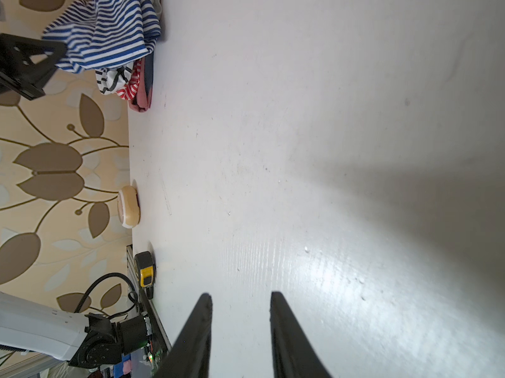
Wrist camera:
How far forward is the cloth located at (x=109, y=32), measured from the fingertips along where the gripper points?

About 337 mm, forward only.

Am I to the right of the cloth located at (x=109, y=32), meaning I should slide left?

Yes.

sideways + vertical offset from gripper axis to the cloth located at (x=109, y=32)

You'd move 202 mm left and 142 mm up.

